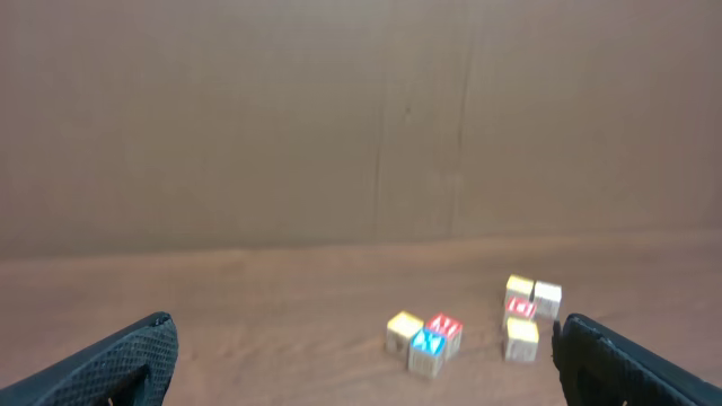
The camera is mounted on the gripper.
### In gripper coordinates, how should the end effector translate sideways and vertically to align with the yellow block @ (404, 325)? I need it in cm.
Right 4.5cm; down 22.1cm.

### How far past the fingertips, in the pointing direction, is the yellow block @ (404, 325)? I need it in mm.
Approximately 228mm.

